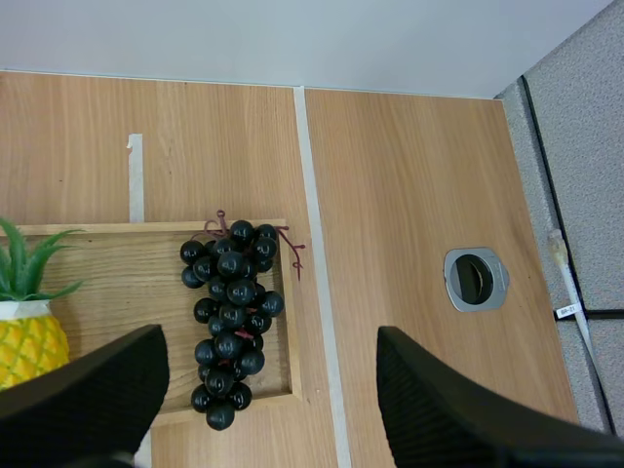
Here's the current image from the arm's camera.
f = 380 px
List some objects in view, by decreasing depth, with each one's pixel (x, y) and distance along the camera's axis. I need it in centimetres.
1. wooden tray: [131, 272]; 31.9 cm
2. black grape bunch: [237, 310]; 28.5 cm
3. yellow toy pineapple: [33, 343]; 24.5 cm

